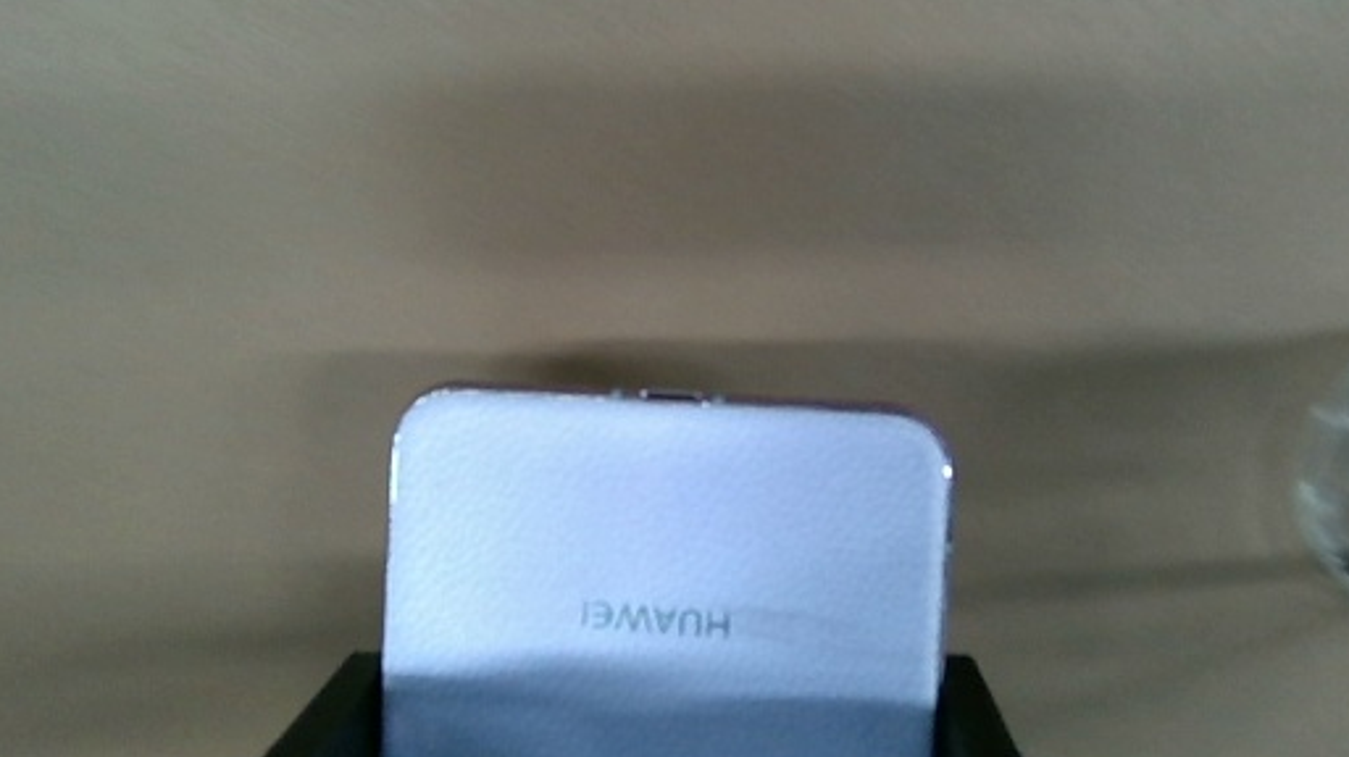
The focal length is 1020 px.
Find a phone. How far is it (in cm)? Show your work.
Location: (663, 645)
Edge pixels: (384, 665), (936, 688)
Apparent size = √((936 − 384)² + (688 − 665)²) = 552 px
True size ≈ 7.1 cm
Depth = focal length × true size / apparent size = 1020 × 7.1 / 552 = 13.1 cm
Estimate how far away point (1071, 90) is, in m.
0.183
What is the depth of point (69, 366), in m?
0.168
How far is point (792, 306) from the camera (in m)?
0.185
